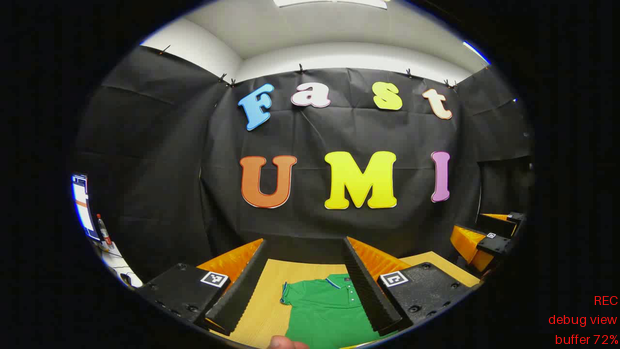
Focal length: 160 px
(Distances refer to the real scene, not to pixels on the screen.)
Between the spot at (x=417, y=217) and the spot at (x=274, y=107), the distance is 1050 mm.
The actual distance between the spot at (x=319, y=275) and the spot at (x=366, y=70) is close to 1405 mm.
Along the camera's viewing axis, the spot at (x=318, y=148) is 759 mm out.
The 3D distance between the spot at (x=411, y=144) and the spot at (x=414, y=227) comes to 486 mm.
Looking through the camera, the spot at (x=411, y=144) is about 665 mm away.
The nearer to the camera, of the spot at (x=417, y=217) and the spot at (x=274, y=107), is the spot at (x=417, y=217).
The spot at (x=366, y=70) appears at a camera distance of 771 mm.
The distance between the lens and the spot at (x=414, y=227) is 607 mm.
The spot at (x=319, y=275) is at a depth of 575 mm.
